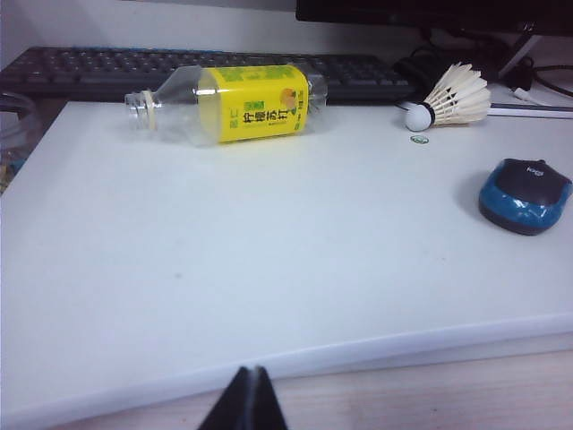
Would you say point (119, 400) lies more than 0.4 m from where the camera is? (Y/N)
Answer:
N
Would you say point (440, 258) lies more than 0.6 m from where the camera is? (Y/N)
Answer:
N
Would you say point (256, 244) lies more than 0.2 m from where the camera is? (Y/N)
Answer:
Y
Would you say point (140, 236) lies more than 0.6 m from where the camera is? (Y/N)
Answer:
N
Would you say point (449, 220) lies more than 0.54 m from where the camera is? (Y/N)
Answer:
N
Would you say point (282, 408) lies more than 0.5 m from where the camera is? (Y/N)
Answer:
N
